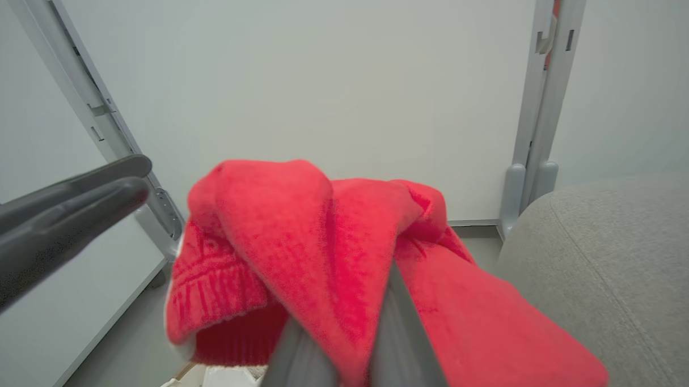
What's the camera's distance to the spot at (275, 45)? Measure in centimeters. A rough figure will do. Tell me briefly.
The depth of the spot at (275, 45) is 57 cm.
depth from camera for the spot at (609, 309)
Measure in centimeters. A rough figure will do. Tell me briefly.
In this image, the depth of the spot at (609, 309) is roughly 24 cm.
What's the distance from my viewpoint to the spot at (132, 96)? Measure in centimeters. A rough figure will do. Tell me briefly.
The estimated depth of the spot at (132, 96) from the camera is 67 cm.
